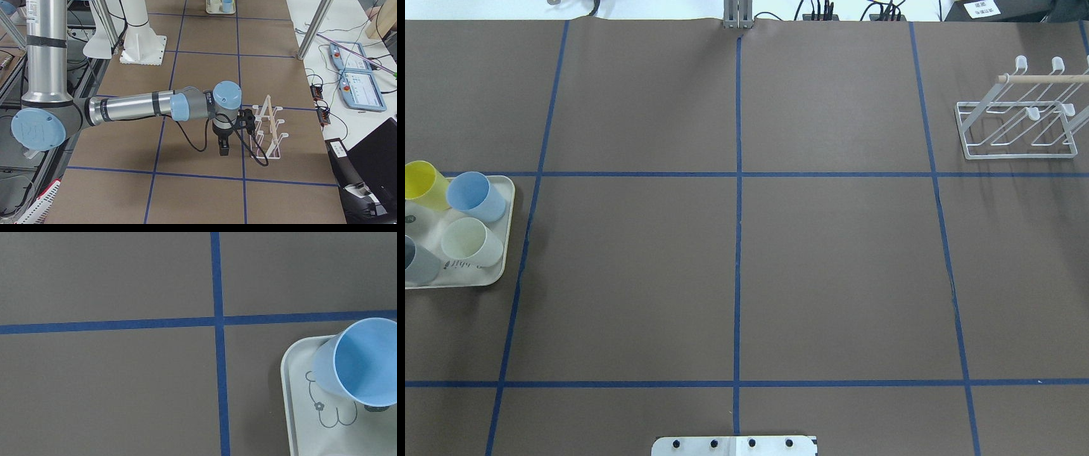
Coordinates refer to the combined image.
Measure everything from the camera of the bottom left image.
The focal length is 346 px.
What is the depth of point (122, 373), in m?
0.38
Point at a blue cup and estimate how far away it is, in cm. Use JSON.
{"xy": [375, 363], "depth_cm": 34.5}
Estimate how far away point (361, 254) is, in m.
0.39
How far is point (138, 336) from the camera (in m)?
0.38
